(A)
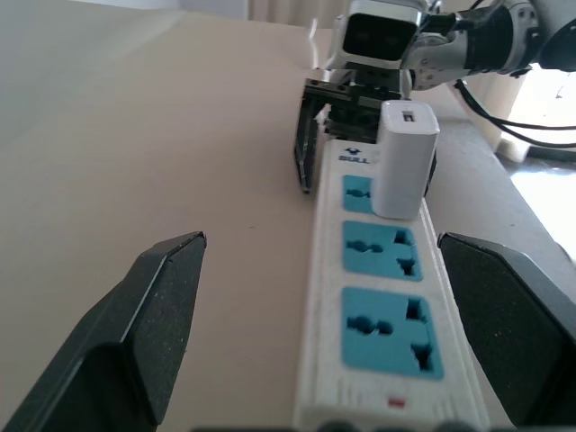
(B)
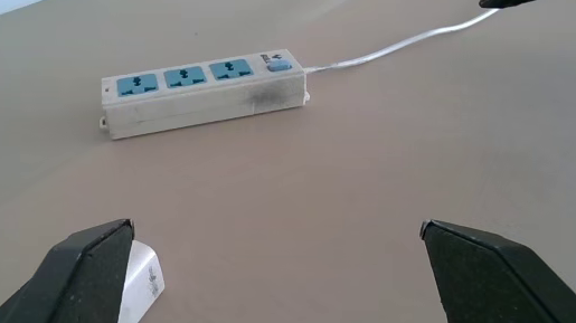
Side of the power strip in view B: left.
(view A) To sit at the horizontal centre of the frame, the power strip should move left.
